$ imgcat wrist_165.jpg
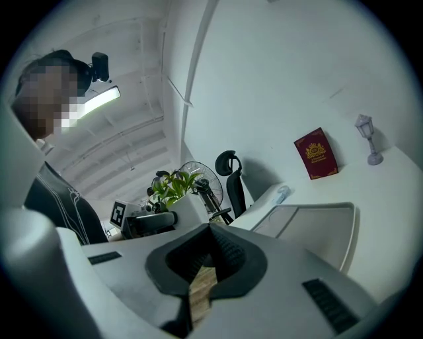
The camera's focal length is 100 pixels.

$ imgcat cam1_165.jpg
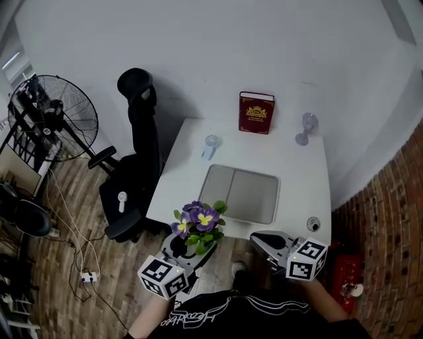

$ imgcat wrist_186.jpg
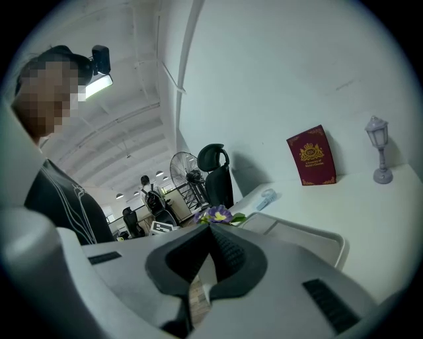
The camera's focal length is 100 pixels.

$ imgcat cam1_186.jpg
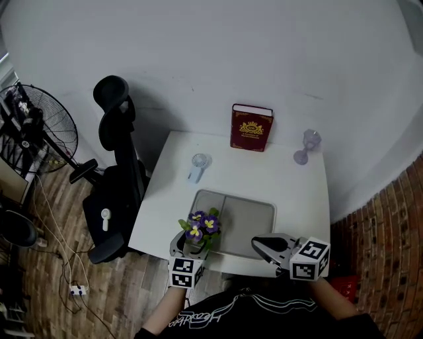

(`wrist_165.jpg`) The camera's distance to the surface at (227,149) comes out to 1.0 metres.
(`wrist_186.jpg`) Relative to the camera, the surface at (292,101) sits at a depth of 0.3 metres.
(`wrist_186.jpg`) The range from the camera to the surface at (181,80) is 0.9 metres.
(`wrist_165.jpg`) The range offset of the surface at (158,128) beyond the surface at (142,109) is 1.0 metres.
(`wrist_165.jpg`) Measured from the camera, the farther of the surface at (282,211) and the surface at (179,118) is the surface at (179,118).
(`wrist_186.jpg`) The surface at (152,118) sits 2.8 metres from the camera.
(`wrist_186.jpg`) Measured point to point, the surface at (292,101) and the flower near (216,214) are 0.5 metres apart.
